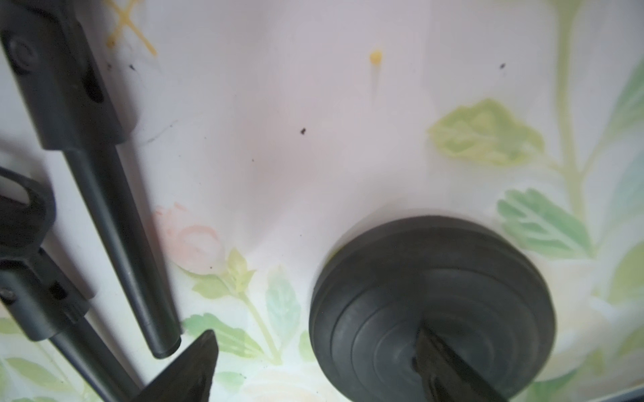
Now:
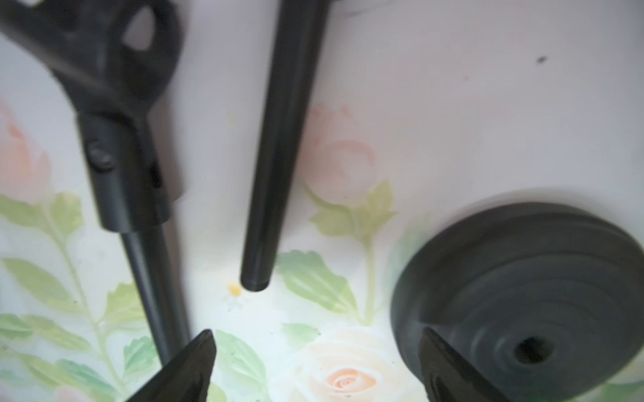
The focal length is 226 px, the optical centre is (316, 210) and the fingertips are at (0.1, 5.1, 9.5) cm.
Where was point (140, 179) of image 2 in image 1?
[45, 297]
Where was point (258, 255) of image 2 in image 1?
[154, 330]
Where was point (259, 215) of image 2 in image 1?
[137, 299]
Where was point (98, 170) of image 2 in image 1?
[8, 302]
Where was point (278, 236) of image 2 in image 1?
[174, 308]
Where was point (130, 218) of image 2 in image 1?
[52, 323]
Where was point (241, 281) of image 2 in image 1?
[152, 352]
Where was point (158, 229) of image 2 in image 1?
[80, 324]
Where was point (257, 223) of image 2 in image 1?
[139, 306]
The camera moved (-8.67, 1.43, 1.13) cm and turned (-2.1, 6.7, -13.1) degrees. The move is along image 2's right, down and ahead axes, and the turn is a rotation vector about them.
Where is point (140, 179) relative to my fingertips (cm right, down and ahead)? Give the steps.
Match in image 1: (45, 297)
Lens distortion: small
With the camera's turn undone = (45, 297) rotated by (2.1, -6.7, 13.1) degrees = (-42, 225)
Parallax in x = -42 - 140 = -182 px
Pixels from centre = -42 - 316 = -358 px
Depth = (focal length * move right - pixels from centre * move ahead) / parallax = (226 * (-8.67) - (-358) * 1.13) / (-182) = (-1959.42 - (-404.54)) / (-182) = -1554.88 / (-182) = 8.5 cm
Right of the camera = (x - centre x) * depth / focal length = (140 - 316) * 8.5 / 226 = -6.6 cm
Down from the camera = (y - centre y) * depth / focal length = (179 - 210) * 8.5 / 226 = -1.2 cm
Offset = (right, down, depth) - fingertips = (-6.6, -1.2, 8.5) - (0.1, 5.1, 9.5) = (-6.7, -6.3, -1.0) cm
Between the fingers? no
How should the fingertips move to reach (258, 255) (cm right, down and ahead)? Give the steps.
Match in image 1: (154, 330)
Lens distortion: small
With the camera's turn undone = (154, 330) rotated by (2.1, -6.7, 13.1) degrees = (88, 285)
Parallax in x = 88 - 258 = -170 px
Pixels from centre = 88 - 316 = -228 px
Depth = (focal length * move right - pixels from centre * move ahead) / parallax = (226 * (-8.67) - (-228) * 1.13) / (-170) = (-1959.42 - (-257.64)) / (-170) = -1701.78 / (-170) = 10.0 cm
Right of the camera = (x - centre x) * depth / focal length = (258 - 316) * 10.0 / 226 = -2.6 cm
Down from the camera = (y - centre y) * depth / focal length = (255 - 210) * 10.0 / 226 = 2.0 cm
Offset = (right, down, depth) - fingertips = (-2.6, 2.0, 10.0) - (0.1, 5.1, 9.5) = (-2.7, -3.1, 0.5) cm
Between the fingers? no
